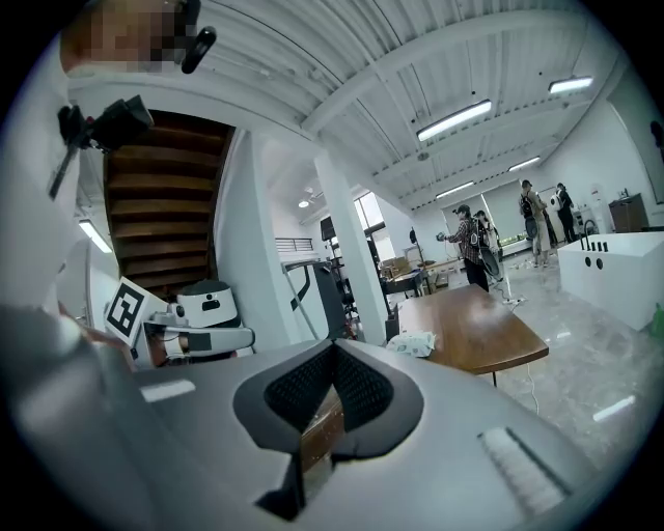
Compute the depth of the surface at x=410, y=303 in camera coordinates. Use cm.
115.9 cm.
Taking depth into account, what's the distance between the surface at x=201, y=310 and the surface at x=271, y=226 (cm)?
97.9 cm.
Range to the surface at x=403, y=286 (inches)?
71.7 in.
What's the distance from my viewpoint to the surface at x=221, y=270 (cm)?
206.0 cm.
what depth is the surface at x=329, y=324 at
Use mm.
1529 mm.
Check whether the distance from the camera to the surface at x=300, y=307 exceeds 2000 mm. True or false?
False.
